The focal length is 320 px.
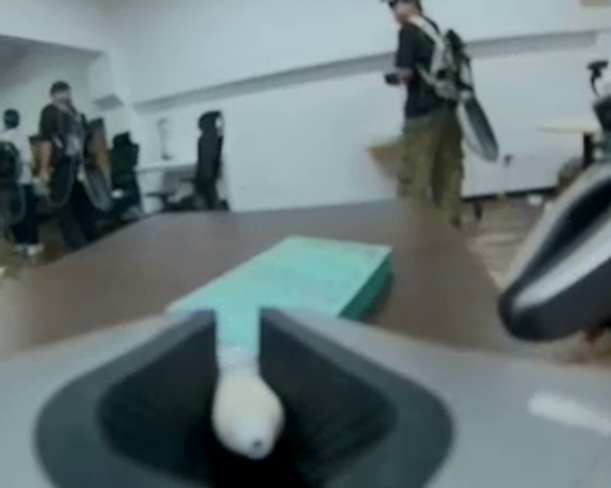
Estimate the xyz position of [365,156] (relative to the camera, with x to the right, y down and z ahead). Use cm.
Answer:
(57.7, -79.0, 291.9)

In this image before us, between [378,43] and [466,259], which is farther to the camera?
[378,43]

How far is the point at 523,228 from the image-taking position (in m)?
2.305

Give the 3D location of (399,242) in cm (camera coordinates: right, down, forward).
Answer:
(15.9, 0.1, 55.8)

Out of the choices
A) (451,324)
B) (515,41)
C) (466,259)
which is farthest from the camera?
(515,41)

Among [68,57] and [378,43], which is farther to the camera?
[68,57]

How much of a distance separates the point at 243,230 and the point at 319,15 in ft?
8.524

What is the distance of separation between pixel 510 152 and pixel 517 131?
197 millimetres

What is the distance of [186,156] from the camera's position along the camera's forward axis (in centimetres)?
318.3

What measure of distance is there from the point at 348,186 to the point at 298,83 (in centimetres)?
110.0

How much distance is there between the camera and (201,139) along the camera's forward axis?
6.213 ft

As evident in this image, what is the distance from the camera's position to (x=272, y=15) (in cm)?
241.5

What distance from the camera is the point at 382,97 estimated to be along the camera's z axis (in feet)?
8.741

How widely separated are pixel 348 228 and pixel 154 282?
0.386 metres

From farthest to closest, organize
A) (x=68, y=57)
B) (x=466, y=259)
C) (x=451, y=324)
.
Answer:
(x=68, y=57), (x=466, y=259), (x=451, y=324)

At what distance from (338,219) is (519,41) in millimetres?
2947

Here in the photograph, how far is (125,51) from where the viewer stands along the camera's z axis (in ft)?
8.903

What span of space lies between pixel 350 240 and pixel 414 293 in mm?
211

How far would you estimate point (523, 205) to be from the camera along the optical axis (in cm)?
268.8

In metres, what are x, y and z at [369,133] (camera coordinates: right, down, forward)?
(0.616, -0.983, 2.822)

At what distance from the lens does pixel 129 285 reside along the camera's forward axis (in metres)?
0.496

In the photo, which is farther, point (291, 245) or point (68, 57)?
point (68, 57)

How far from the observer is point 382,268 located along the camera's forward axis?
42.4 centimetres
